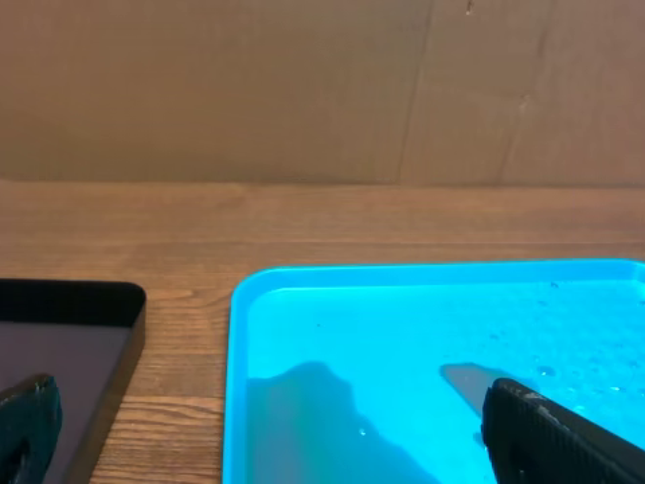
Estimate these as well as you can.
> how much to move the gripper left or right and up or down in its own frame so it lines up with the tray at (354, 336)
6.4 cm right / 14.6 cm down
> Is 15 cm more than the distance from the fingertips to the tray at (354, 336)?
no
